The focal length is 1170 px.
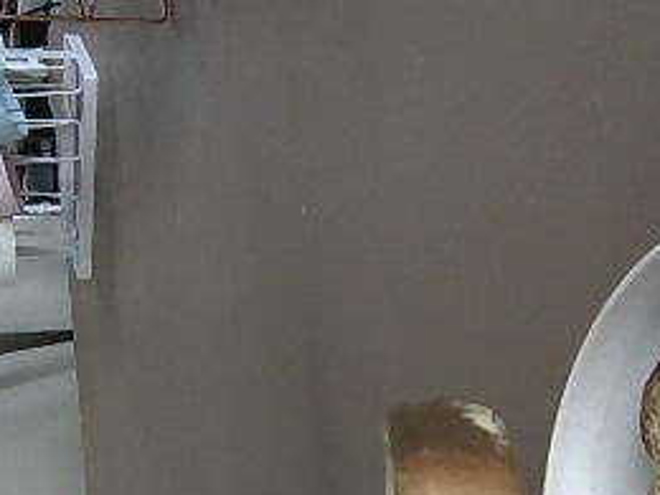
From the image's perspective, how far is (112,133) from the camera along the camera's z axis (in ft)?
3.566

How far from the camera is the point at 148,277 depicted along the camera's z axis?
0.967 metres

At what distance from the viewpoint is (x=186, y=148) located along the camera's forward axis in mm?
825

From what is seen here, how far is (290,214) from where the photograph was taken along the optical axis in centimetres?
61.5

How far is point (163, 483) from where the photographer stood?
37.28 inches

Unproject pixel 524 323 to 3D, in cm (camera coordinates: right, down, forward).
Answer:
(6.5, 2.5, 39.0)

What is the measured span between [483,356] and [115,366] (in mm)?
759

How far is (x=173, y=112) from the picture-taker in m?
0.854

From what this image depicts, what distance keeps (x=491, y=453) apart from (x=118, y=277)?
3.336 feet

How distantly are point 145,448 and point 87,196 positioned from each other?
12.80 inches

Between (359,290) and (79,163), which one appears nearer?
(359,290)

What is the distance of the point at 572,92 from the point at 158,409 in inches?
25.95

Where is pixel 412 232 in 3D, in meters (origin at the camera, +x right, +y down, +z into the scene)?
(0.033, -0.006, 0.474)

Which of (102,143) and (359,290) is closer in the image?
(359,290)

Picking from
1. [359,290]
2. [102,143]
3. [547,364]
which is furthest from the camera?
[102,143]

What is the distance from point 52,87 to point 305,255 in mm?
725

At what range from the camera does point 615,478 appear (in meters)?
0.314

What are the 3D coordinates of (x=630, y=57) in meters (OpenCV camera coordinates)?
(0.084, -0.053, 0.331)

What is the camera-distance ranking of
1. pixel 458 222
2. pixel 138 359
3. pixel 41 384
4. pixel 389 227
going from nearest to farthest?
pixel 458 222 → pixel 389 227 → pixel 138 359 → pixel 41 384

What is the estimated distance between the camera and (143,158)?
96.8 cm

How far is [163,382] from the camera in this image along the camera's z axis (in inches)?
36.62

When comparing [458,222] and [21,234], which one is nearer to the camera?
[458,222]

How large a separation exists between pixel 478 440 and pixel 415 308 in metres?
0.360
